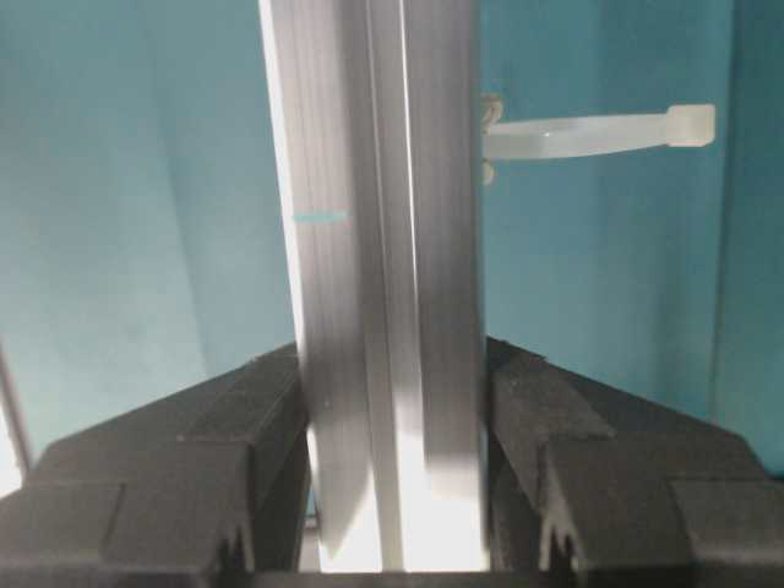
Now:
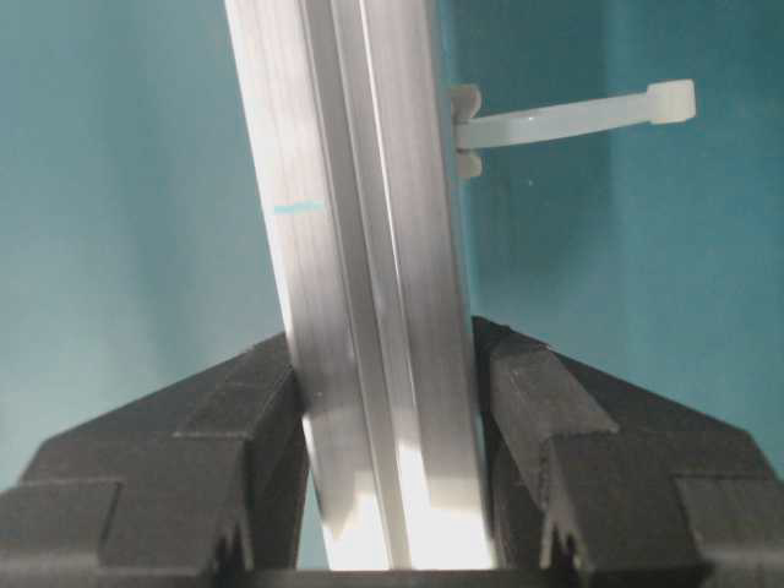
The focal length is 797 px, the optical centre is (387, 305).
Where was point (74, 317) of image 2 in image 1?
[254, 215]
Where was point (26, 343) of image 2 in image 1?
[223, 229]
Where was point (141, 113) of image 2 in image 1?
hidden
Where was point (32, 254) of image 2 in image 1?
[235, 173]
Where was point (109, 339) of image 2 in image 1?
[274, 230]
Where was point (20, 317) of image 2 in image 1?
[222, 213]
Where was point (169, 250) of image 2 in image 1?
hidden
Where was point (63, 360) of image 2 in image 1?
[245, 241]
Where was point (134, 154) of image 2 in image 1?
hidden
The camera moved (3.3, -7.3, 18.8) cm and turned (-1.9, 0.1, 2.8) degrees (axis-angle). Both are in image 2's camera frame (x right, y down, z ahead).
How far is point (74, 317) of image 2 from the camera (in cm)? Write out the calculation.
Match in image 1: (254, 215)
Lens distortion: small
With the camera's turn undone = (254, 215) rotated by (1.9, -0.1, -2.8) degrees = (247, 195)
Disparity in x = 247 - 74 = 173 px
Pixels from centre = 247 - 387 = -140 px
Depth = (focal length * move right - pixels from centre * move ahead) / disparity = (797 * 3.3 - (-140) * 18.8) / 173 = (2630.1 - (-2632)) / 173 = 5262.1 / 173 = 30.4 cm
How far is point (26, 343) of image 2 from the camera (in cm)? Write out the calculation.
Match in image 1: (223, 229)
Lens distortion: small
With the camera's turn undone = (223, 229) rotated by (1.9, -0.1, -2.8) degrees = (217, 210)
Disparity in x = 217 - 26 = 191 px
Pixels from centre = 217 - 387 = -170 px
Depth = (focal length * move right - pixels from centre * move ahead) / disparity = (797 * 3.3 - (-170) * 18.8) / 191 = (2630.1 - (-3196)) / 191 = 5826.1 / 191 = 30.5 cm
